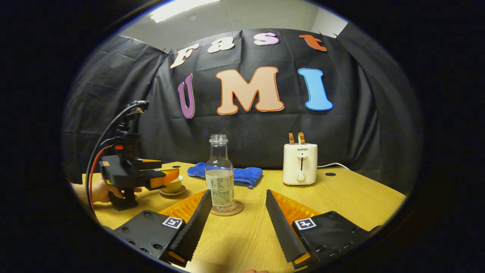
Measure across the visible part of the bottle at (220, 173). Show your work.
Actual span: about 6.8 cm
Opposite edges: (205, 174), (233, 173)
Span in pixels = sqrt((233 - 205)^2 + (174 - 173)^2) = 28 px
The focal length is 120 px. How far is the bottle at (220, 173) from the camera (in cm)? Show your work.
Depth = focal length * actual span / span in pixels = 120 * 6.8 / 28 = 29.1 cm
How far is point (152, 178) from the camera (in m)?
0.22
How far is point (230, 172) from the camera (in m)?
0.28
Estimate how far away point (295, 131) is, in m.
0.64
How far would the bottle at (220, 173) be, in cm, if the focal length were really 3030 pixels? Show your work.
Depth = focal length * actual span / span in pixels = 3030 * 6.8 / 28 = 735.9 cm
